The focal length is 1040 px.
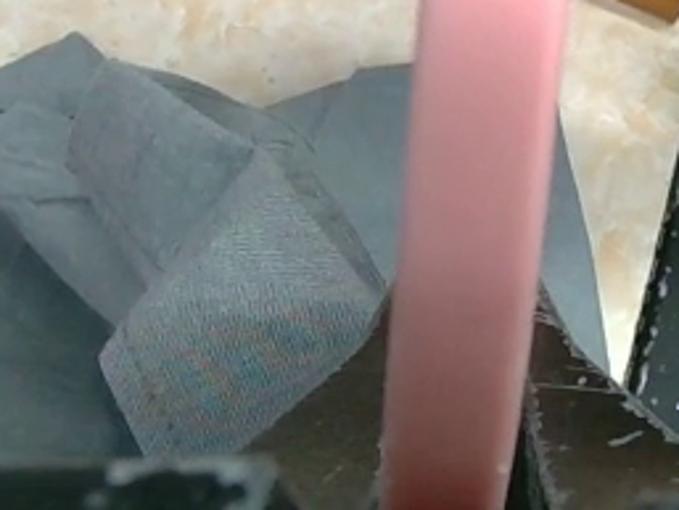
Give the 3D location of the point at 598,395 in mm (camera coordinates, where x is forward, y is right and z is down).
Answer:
(95, 24, 13)

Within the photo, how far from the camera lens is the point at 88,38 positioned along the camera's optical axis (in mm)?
542

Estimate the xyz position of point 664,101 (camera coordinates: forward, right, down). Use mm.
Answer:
(554, 181, -85)

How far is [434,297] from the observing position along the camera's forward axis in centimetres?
6.4

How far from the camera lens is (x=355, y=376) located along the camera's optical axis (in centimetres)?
10.3

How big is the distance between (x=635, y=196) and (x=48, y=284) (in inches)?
11.38

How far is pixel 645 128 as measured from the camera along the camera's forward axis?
545 mm

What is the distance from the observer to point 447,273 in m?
0.06

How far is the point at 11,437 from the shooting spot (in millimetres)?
416

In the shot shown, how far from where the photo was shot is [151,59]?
0.54 metres

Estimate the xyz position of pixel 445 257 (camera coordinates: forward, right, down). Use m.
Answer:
(0.062, 0.006, 0.000)

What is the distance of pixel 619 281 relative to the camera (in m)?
0.51

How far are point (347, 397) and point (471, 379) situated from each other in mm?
33

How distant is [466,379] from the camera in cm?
6.6
